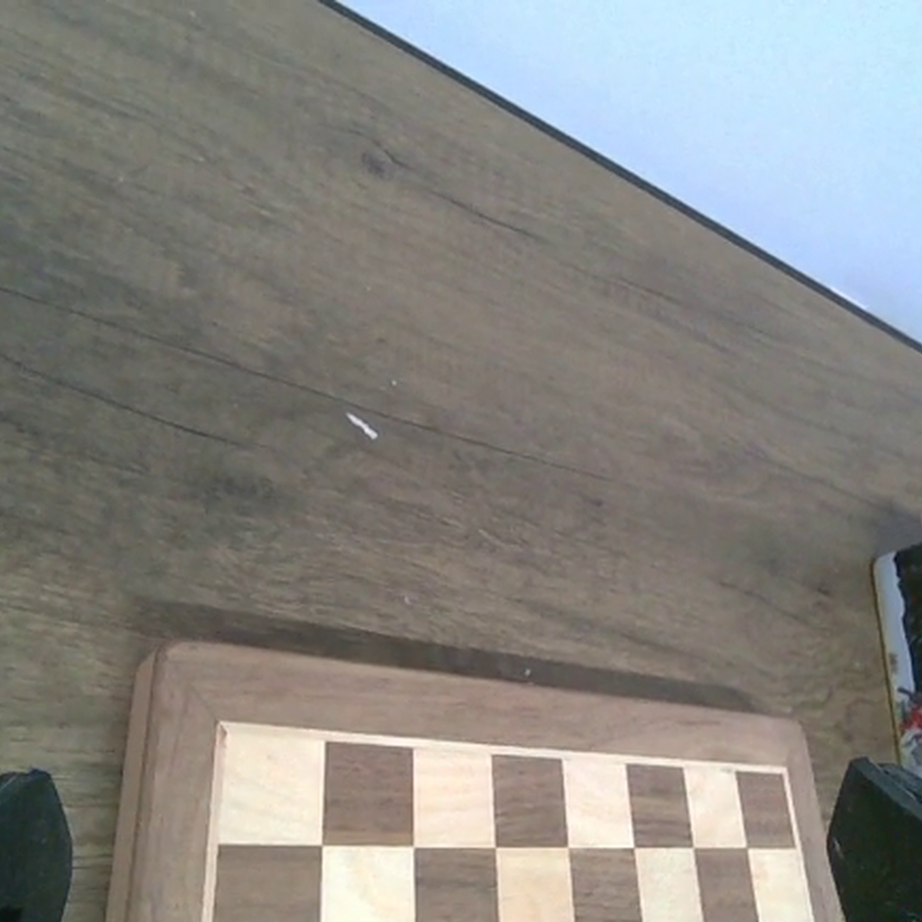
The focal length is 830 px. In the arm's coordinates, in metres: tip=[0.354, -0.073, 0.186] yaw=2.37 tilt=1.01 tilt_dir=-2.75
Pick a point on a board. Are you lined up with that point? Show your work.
Board: at (363, 859)
Spot straight below the gripper: (133, 878)
Offset right in the picture ~ 0.064 m
Offset up in the picture ~ 0.007 m
Picture right, in the arm's axes = (cos(yaw), sin(yaw)) = (cos(2.37), sin(2.37)) = (-0.717, 0.697)
Picture up, in the arm's axes = (-sin(yaw), cos(yaw)) = (-0.697, -0.717)
Move = offset right * picture right + offset up * picture up = 0.064 * (-0.717, 0.697) + 0.007 * (-0.697, -0.717) = (-0.051, 0.040) m
Target = tip + move = (0.354, -0.073) + (-0.051, 0.040) = (0.303, -0.033) m
Distance to move = sqrt((-0.051)**2 + 0.040**2) = 0.065 m
Lined up (within 0.02 m)? 0.065 >= 0.02, so no
